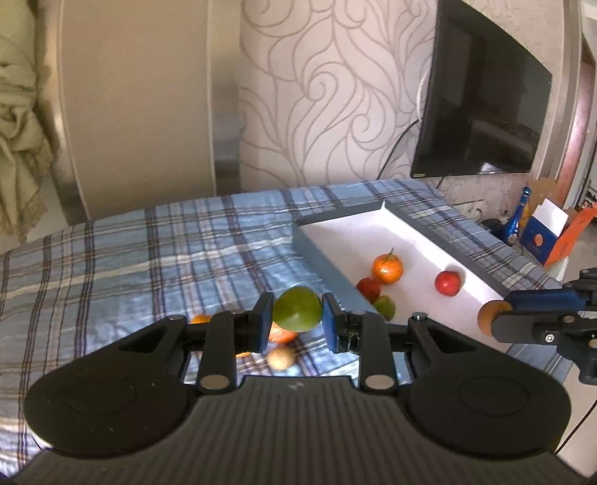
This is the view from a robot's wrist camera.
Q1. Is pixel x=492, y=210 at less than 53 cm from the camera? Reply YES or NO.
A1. NO.

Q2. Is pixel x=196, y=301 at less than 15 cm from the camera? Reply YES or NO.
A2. NO.

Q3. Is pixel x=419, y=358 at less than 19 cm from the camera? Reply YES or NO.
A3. YES.

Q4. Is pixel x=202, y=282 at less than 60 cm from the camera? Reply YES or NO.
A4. YES.

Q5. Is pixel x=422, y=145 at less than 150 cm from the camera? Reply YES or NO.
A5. YES.

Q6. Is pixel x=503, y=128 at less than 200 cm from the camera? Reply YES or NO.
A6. YES.

